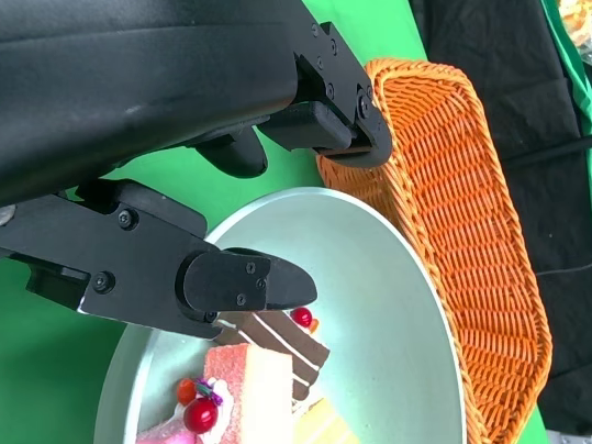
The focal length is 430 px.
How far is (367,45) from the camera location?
0.456 meters

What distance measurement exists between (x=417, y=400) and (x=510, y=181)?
0.715m

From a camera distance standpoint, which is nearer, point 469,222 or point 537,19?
point 469,222

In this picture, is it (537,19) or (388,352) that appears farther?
(537,19)

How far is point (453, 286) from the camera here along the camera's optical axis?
42.7cm

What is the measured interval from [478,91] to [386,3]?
44.1 cm

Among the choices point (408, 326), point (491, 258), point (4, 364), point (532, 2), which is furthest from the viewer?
point (532, 2)

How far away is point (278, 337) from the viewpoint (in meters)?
0.255

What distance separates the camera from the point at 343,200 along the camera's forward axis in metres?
0.252

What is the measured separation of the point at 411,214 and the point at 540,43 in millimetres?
699

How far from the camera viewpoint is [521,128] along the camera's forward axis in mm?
833

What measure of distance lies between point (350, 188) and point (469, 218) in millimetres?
159

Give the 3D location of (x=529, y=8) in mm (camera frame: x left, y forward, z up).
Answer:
(-435, 778, 397)

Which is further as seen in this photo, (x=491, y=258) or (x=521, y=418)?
(x=491, y=258)

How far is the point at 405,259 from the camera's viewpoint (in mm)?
269

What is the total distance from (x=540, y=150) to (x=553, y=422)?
1.995 feet

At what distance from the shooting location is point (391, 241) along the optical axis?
0.879ft

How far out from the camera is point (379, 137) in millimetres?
174

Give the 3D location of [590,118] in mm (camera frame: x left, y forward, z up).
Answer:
(-555, 788, 196)

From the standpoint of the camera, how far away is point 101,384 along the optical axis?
8.21 inches

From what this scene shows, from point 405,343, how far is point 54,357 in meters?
0.208

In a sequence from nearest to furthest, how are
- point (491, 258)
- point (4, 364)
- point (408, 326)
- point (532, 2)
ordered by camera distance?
point (4, 364) < point (408, 326) < point (491, 258) < point (532, 2)

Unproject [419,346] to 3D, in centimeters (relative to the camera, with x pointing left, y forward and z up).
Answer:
(-8.2, 28.6, -8.3)
